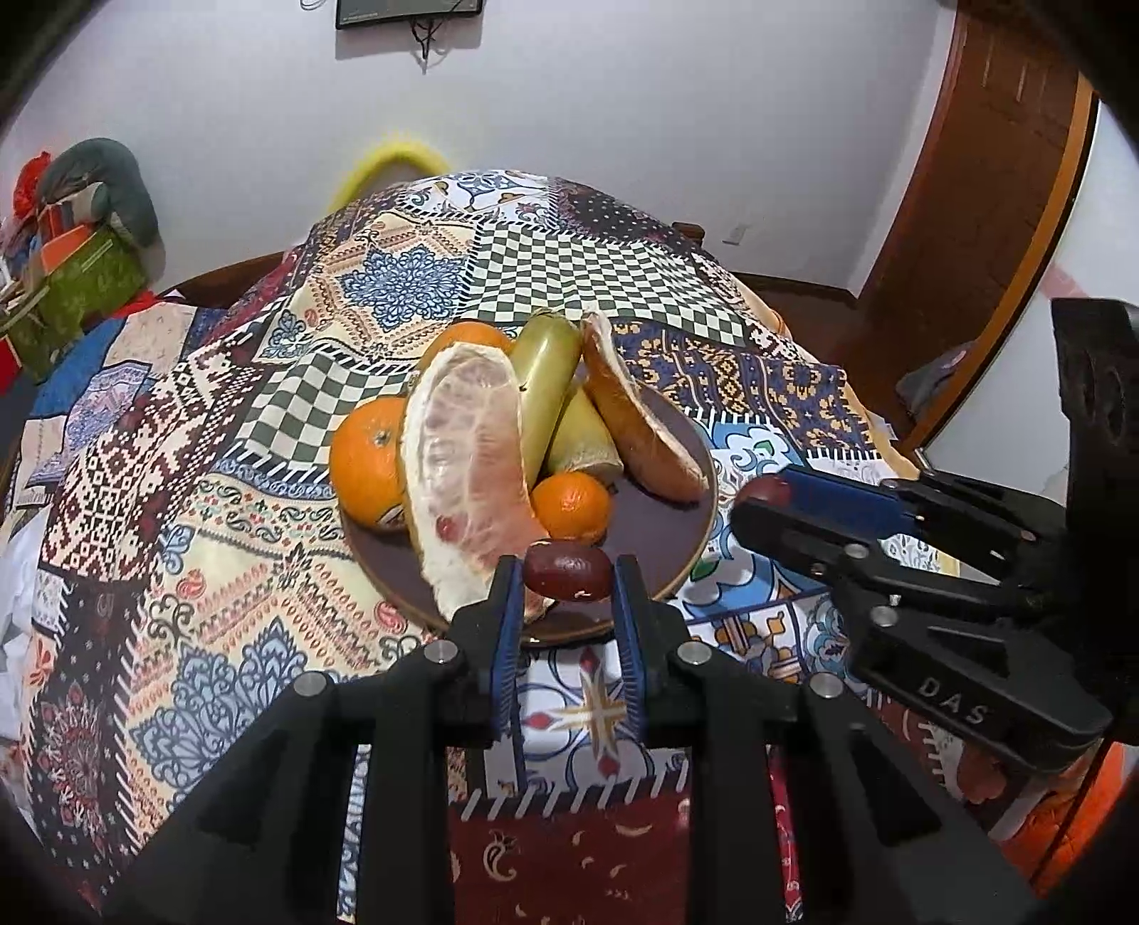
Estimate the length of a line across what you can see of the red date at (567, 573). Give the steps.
Actual span ≈ 1.7 cm
Endpoints: (566, 602), (569, 541)
Apparent span = √((569 − 566)² + (602 − 541)²) = 61 px
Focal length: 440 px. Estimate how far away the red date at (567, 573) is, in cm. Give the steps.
Distance = focal length × actual span ÷ apparent span = 440 × 1.7 ÷ 61 = 12.3 cm
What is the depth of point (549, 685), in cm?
16.4
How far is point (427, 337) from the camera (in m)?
0.324
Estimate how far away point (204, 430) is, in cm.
20.8
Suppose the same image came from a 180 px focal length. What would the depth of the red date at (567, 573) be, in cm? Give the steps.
Distance = focal length × actual span ÷ apparent span = 180 × 1.7 ÷ 61 = 5.0 cm
